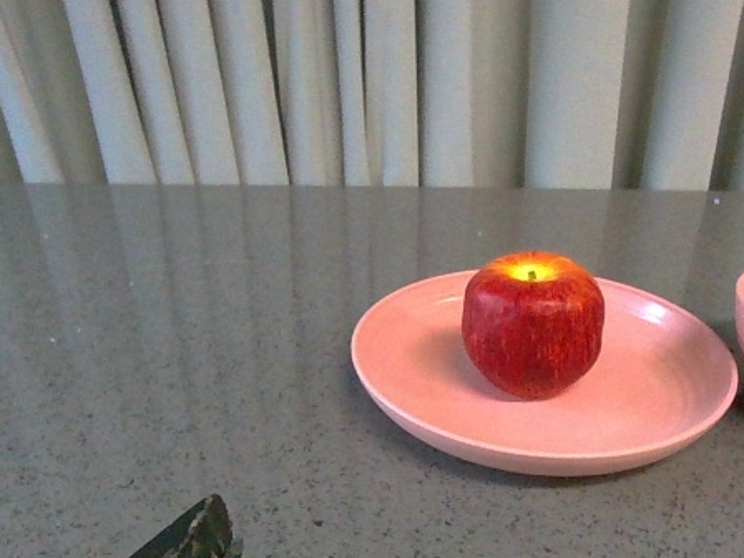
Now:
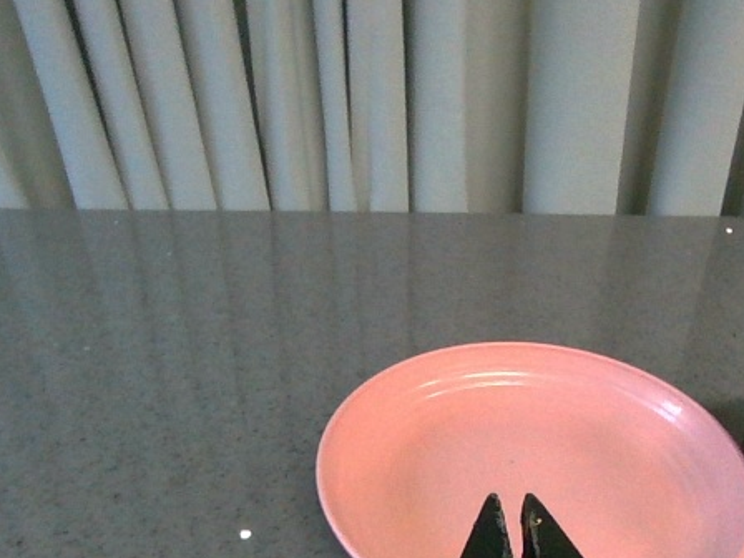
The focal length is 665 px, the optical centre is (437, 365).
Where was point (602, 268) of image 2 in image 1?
[599, 227]
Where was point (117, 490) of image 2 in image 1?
[171, 382]
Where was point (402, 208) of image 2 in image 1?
[413, 183]
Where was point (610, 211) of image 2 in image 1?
[606, 186]
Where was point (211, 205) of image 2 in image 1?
[235, 180]
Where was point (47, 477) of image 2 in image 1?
[107, 373]
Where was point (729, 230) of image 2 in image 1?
[717, 200]
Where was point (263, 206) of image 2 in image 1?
[282, 181]
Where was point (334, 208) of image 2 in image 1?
[349, 183]
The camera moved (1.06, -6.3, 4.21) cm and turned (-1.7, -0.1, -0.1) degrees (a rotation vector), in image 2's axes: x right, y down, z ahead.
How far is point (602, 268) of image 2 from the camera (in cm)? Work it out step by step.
Same point in image 1: (599, 227)
Lens distortion: small
With the camera's turn undone = (599, 227) rotated by (1.7, 0.1, 0.1) degrees = (602, 207)
Shift in y = 207 - 268 = -61 px
Pixels from centre = 207 - 365 = -158 px
Depth = (focal length * move down - pixels from centre * move ahead) / shift = (665 * (-6.3) - (-158) * 4.21) / (-61) = (-4189.5 - (-665.18)) / (-61) = -3524.32 / (-61) = 57.8 cm
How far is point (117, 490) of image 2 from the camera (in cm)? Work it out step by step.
Same point in image 1: (171, 382)
Lens distortion: small
With the camera's turn undone = (171, 382) rotated by (1.7, 0.1, 0.1) degrees = (172, 362)
Shift in y = 362 - 490 = -128 px
Pixels from centre = 362 - 365 = -3 px
Depth = (focal length * move down - pixels from centre * move ahead) / shift = (665 * (-6.3) - (-3) * 4.21) / (-128) = (-4189.5 - (-12.63)) / (-128) = -4176.87 / (-128) = 32.6 cm
